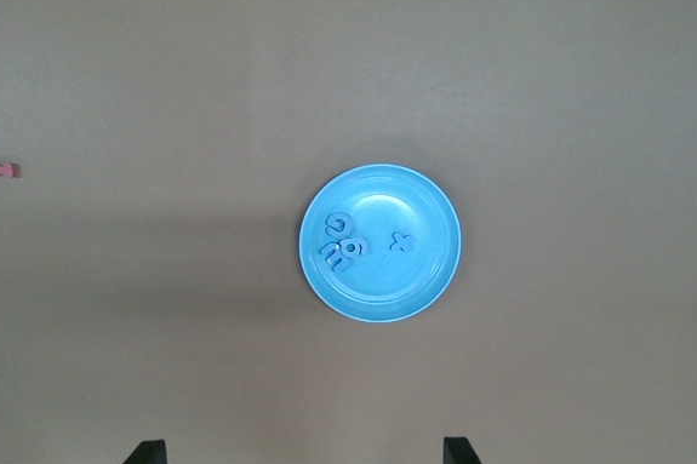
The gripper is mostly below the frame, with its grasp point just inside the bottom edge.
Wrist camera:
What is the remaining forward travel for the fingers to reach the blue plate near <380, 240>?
43.6 cm
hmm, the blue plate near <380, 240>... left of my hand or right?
right
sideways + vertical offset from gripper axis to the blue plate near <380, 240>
right: 7.0 cm, then up: 5.4 cm
